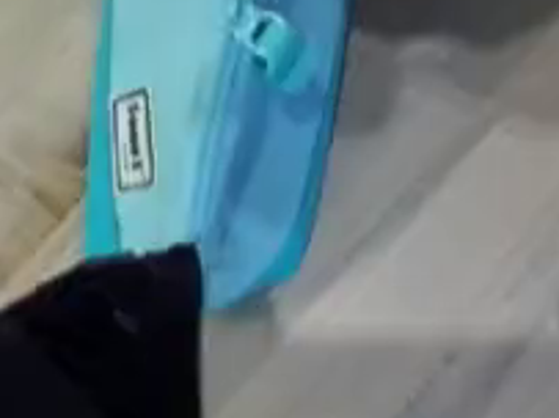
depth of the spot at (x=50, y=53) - 39 centimetres
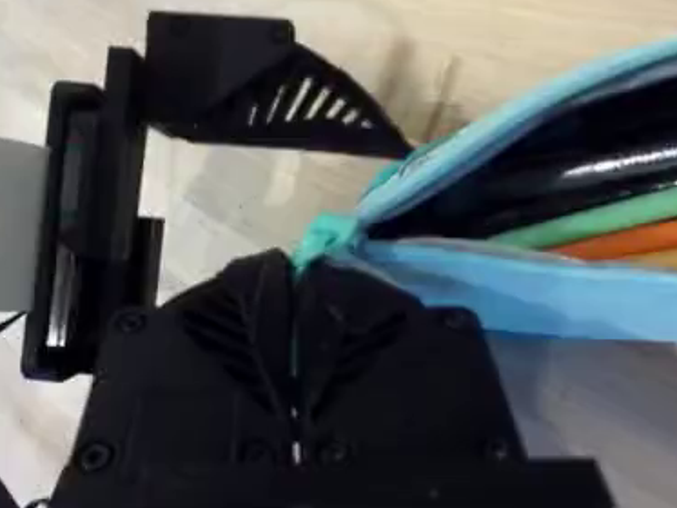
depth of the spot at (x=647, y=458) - 27 centimetres
